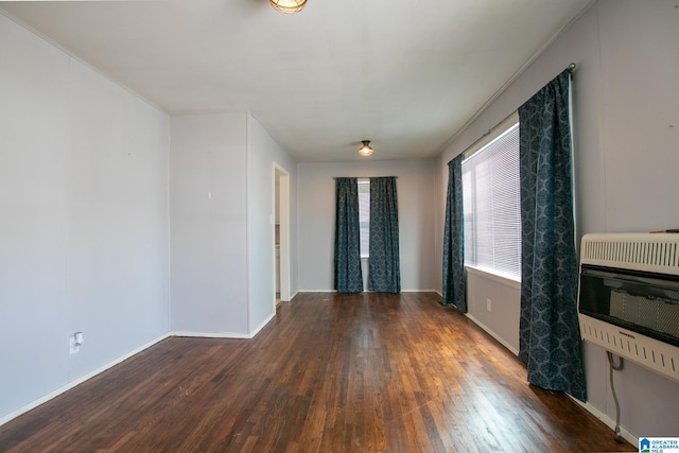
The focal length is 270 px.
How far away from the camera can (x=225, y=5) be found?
1.64m

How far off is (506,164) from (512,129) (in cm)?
34

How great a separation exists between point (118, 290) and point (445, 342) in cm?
322

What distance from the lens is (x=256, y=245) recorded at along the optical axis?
3293 mm

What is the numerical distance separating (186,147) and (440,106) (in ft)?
9.61

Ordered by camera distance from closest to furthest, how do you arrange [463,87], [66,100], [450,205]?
[66,100] < [463,87] < [450,205]

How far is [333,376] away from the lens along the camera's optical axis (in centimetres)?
220

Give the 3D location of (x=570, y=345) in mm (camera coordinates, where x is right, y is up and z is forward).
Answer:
(1506, -776, 1771)

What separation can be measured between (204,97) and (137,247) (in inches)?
65.0

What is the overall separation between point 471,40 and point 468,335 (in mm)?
2806

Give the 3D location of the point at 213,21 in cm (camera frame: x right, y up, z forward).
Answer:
(-81, 133, 176)

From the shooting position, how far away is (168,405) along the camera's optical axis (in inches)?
72.8

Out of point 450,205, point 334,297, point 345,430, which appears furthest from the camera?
point 334,297

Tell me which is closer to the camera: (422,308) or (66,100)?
(66,100)

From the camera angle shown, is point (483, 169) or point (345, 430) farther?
point (483, 169)

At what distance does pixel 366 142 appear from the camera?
4102 mm

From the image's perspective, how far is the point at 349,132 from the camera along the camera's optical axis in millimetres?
3723

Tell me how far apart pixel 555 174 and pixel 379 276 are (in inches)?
144

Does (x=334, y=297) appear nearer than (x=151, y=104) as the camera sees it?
No

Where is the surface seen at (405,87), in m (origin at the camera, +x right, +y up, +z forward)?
(0.63, 1.32, 2.57)

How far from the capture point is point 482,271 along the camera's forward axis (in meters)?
3.28

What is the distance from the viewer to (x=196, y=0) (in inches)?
62.9

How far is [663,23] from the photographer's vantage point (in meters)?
1.27
